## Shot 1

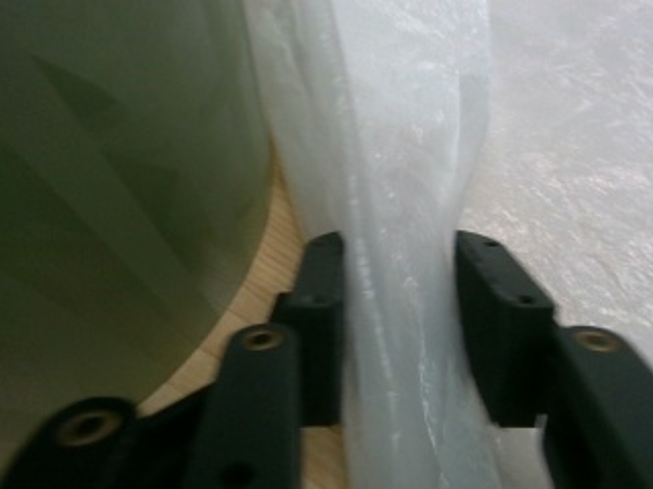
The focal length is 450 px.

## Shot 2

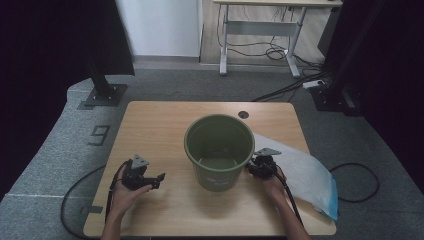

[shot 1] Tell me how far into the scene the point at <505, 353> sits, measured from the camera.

2.8 inches.

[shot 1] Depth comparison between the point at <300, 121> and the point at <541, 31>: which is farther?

The point at <541, 31>.

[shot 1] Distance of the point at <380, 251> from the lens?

3.9 inches.

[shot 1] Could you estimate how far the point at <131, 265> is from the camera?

3.3 inches.

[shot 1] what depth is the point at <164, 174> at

3.2 inches.

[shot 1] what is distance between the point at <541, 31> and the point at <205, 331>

6.5 inches.

